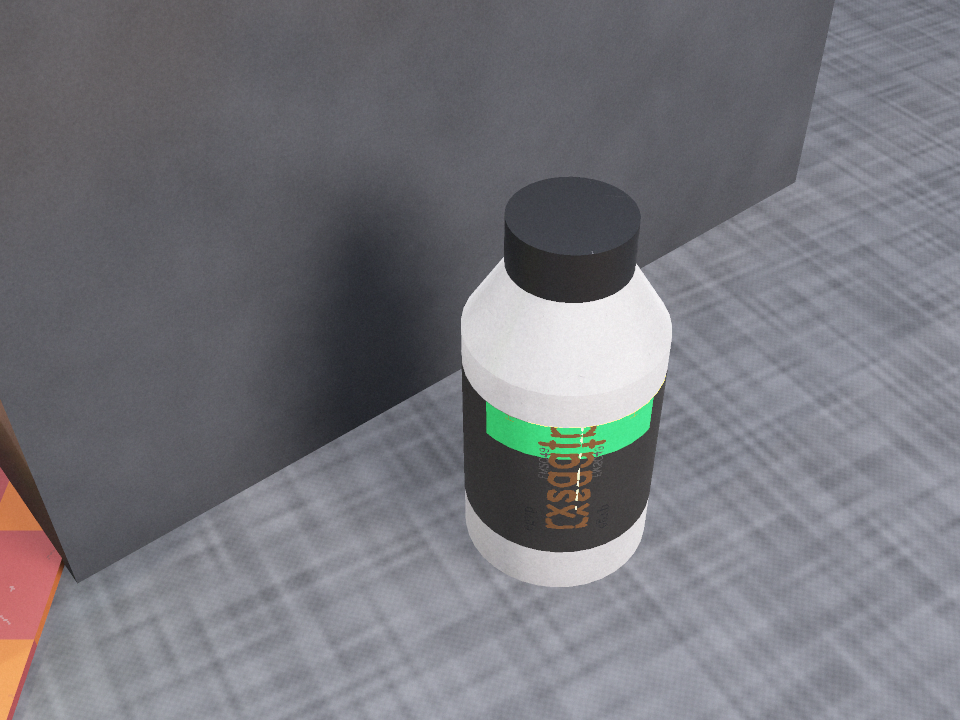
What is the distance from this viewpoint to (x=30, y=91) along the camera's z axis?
217 millimetres

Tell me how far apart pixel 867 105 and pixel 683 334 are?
7.08 inches

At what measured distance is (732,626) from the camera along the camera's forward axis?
28.6cm

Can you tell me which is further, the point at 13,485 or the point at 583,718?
the point at 13,485

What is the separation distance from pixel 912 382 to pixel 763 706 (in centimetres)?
13.2

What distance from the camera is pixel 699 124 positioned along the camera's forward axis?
1.223 ft

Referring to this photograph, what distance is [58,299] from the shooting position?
0.809ft

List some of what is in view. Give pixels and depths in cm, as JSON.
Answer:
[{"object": "bottle", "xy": [563, 387], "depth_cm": 24.7}]

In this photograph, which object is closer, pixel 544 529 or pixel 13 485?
pixel 544 529

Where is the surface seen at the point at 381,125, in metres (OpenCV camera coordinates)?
(-0.025, -0.059, 0.281)

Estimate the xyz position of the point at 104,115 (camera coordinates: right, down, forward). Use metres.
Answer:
(-0.078, -0.051, 0.230)

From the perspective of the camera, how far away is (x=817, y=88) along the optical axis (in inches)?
19.34

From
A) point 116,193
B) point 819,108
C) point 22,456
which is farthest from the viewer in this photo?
point 819,108

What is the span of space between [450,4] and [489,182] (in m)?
0.059

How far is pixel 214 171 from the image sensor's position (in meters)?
0.256

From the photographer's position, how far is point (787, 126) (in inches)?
16.16

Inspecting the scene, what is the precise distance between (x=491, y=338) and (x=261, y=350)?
0.074 meters

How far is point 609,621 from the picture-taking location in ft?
0.942
